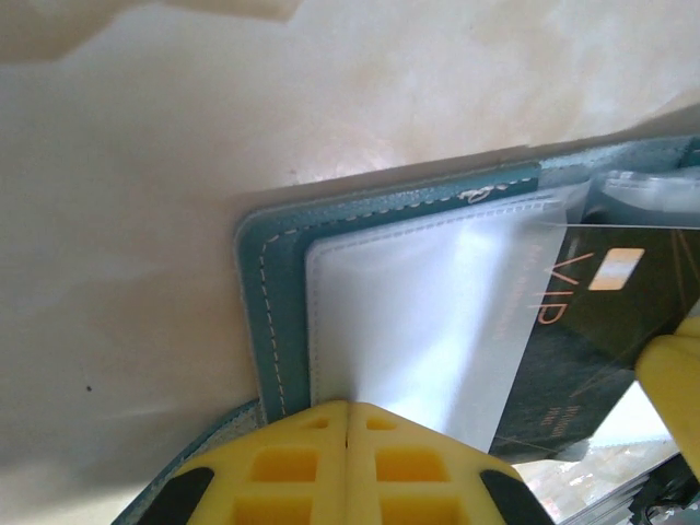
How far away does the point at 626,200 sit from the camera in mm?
88

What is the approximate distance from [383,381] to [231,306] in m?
0.037

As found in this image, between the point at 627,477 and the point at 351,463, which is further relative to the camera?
the point at 627,477

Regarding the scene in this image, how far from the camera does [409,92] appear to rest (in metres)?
0.065

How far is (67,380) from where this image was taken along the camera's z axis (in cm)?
6.7

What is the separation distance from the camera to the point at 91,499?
8.3 centimetres

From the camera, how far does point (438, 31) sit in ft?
0.203

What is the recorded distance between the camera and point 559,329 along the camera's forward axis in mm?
102

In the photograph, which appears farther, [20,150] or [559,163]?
[559,163]

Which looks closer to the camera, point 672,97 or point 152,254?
point 152,254

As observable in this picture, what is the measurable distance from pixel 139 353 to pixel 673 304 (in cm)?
11.8

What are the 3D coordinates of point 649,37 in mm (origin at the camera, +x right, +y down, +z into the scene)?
(57, -42, 79)

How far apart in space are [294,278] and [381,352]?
0.088 ft

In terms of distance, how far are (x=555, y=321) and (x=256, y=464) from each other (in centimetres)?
7.3

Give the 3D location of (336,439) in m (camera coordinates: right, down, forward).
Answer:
(-0.001, 0.029, 0.073)

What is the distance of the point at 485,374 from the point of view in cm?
10.5

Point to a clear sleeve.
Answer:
(405, 306)

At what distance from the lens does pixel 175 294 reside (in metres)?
0.067
